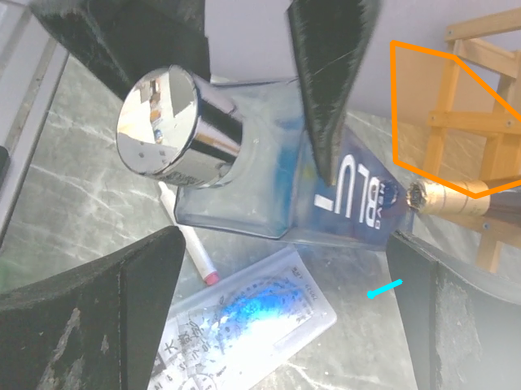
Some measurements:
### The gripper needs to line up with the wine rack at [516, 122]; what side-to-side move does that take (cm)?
right 21.5 cm

